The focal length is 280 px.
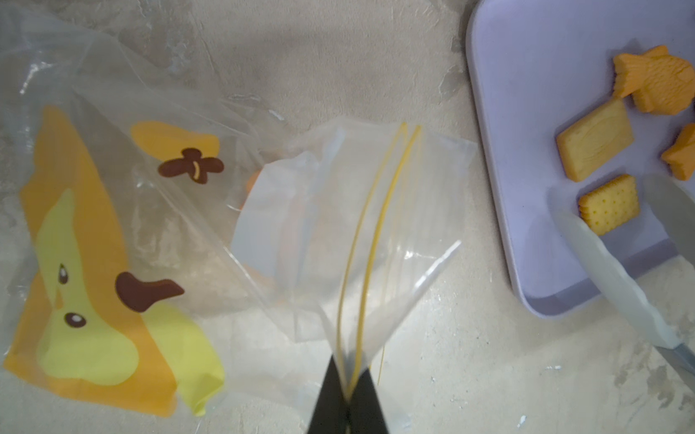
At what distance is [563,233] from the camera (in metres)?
0.210

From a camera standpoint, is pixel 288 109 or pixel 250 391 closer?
pixel 288 109

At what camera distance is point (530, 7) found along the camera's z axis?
180mm

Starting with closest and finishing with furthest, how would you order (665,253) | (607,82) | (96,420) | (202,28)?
(202,28) < (96,420) < (607,82) < (665,253)

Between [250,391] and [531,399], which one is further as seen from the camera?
[531,399]

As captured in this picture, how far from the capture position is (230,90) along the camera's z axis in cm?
15.6

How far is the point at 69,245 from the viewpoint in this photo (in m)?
0.152

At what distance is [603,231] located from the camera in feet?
0.693

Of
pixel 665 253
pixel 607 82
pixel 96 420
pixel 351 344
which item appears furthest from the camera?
pixel 665 253

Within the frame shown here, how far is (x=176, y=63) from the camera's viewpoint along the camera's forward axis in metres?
0.150

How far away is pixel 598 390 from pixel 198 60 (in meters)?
0.385

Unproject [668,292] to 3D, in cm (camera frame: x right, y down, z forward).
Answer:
(28.3, 6.2, 24.3)

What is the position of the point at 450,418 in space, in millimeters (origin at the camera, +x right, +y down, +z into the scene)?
(80, 145, 219)

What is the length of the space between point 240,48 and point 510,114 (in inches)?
6.94

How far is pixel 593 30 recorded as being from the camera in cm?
19.2

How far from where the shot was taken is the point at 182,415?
18.0 centimetres

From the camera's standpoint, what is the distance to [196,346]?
177 millimetres

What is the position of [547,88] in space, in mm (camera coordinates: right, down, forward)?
(140, -85, 191)

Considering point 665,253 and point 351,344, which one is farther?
point 665,253

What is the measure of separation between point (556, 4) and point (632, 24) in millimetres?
68

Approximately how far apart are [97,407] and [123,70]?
0.180m

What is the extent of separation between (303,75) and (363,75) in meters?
0.036

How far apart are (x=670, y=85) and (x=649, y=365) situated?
0.226 metres
